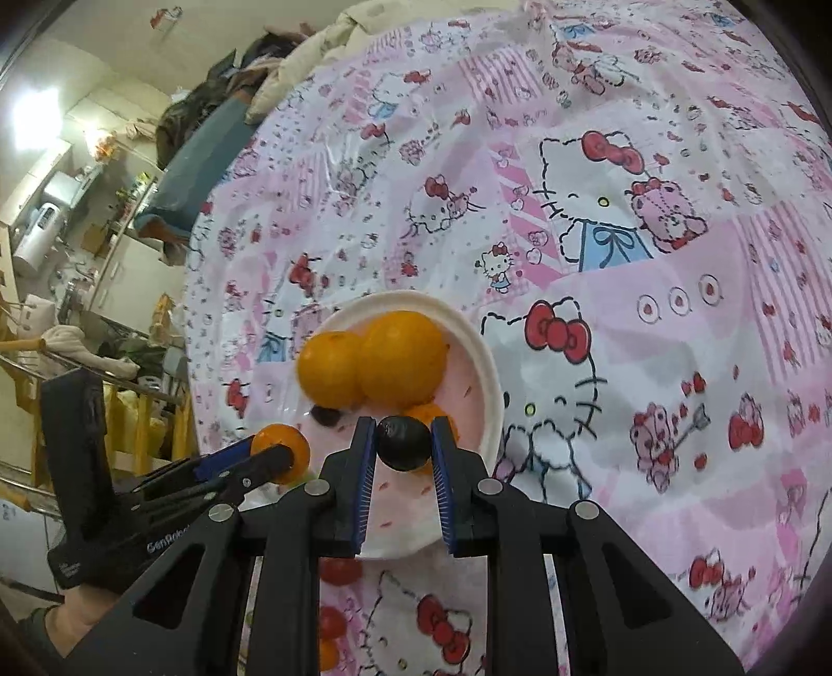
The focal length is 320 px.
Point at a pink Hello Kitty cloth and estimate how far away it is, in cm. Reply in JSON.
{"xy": [611, 181], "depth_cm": 17.2}
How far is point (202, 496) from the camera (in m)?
0.124
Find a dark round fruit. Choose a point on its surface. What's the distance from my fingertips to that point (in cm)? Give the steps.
Where the fingertips would meet: pixel (405, 435), depth ≈ 12.9 cm
Dark round fruit: pixel (403, 440), depth ≈ 11.1 cm
Forward = object depth - fingertip depth = 11.1 - 12.9 = -1.8 cm
Right of the fingertips ≈ -0.1 cm
Down from the fingertips ≈ -0.3 cm
Total distance = sqrt(forward^2 + right^2 + down^2) = sqrt((-1.8)^2 + (-0.1)^2 + (-0.3)^2) = 1.8 cm
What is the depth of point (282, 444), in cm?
18.9
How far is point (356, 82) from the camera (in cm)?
38.1
